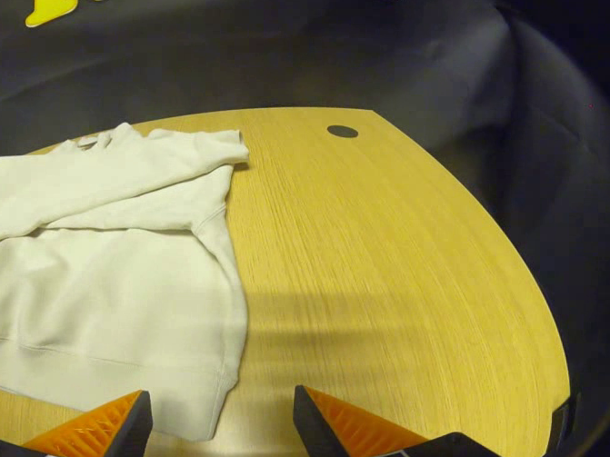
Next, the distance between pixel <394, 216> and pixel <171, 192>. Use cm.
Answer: Roughly 24.3 centimeters in a straight line.
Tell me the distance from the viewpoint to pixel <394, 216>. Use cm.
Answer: About 31.5 centimeters from the camera.
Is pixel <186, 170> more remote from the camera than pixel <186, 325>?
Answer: Yes.
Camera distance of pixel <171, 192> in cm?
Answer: Looks like 28.9 centimeters.
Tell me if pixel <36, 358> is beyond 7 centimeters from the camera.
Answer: Yes.
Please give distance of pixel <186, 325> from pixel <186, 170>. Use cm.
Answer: Straight line: 20.6 centimeters.
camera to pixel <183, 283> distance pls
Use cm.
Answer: Around 21.1 centimeters.
